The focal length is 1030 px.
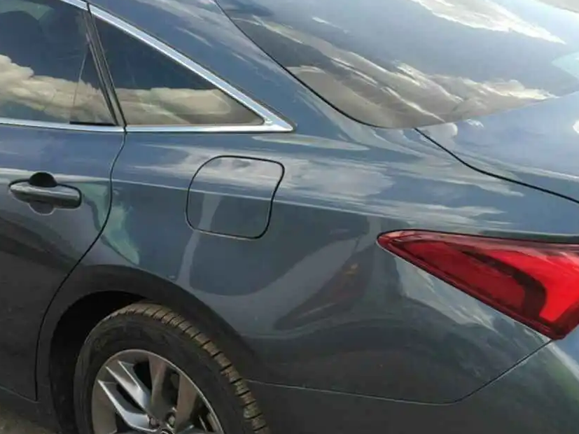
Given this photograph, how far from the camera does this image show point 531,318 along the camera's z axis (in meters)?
2.06

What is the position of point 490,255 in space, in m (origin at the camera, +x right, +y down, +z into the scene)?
(0.40, 0.08, 2.09)

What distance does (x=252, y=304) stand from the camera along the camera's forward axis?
2366 mm

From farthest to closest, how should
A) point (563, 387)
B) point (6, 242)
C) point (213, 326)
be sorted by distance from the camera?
point (6, 242) → point (213, 326) → point (563, 387)

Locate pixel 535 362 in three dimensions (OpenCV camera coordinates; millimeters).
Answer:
(487, 290, 2050)

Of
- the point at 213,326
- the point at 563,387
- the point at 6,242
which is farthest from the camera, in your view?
the point at 6,242

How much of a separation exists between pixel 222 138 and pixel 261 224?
0.96 ft

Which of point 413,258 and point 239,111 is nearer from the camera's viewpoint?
point 413,258

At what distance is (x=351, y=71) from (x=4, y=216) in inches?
42.2

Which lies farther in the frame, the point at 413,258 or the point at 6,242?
the point at 6,242

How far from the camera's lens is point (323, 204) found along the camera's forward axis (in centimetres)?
229

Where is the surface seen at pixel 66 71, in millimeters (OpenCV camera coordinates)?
(-638, -417, 2953)

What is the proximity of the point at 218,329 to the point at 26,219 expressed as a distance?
74 centimetres

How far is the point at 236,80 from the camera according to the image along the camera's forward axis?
2.60 m

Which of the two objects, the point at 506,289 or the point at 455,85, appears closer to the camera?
the point at 506,289

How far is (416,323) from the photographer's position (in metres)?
2.14

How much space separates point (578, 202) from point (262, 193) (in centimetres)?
71

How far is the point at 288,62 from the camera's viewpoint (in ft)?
8.58

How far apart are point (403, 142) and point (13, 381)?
4.83 ft

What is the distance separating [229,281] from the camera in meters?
2.40

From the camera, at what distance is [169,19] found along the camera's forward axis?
278 centimetres

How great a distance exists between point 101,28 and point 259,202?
83 cm

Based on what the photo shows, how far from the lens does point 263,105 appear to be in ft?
8.33
